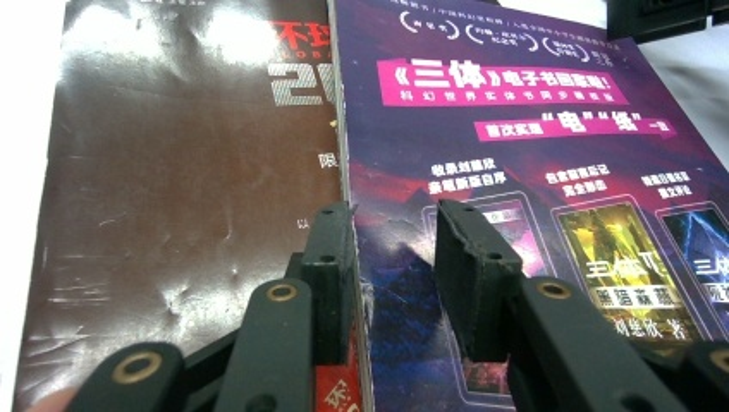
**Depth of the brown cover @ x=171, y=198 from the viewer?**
11.0 centimeters

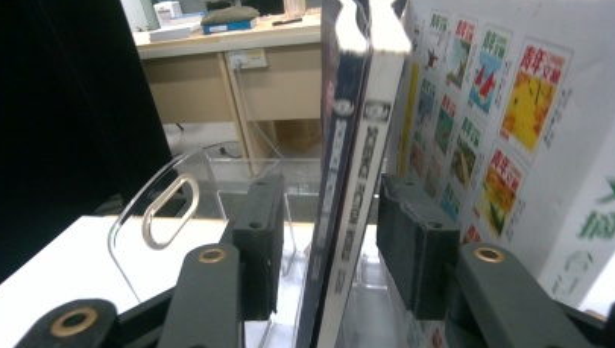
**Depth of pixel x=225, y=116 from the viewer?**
169.6 centimeters

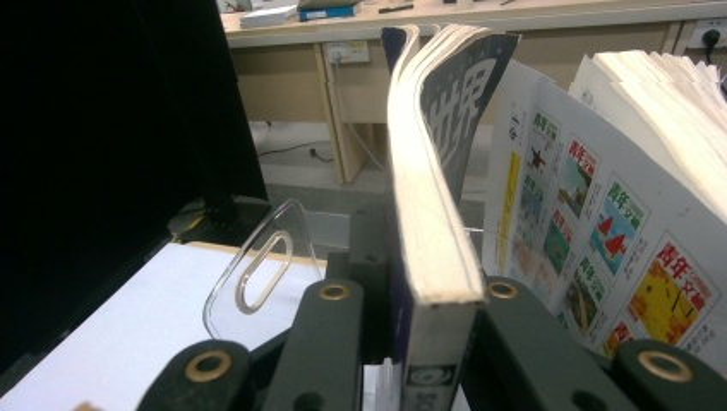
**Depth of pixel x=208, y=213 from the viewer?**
164.2 centimeters

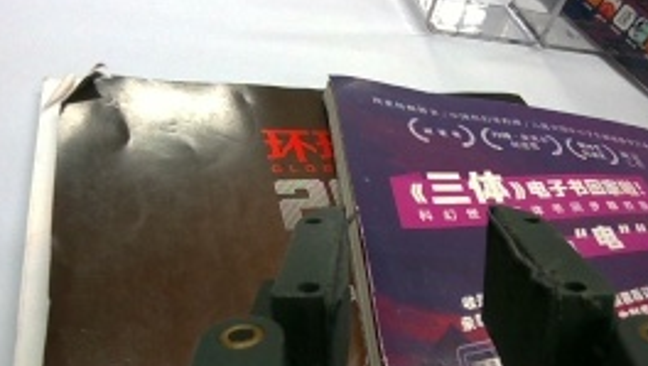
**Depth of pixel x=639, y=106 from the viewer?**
30.4 centimeters

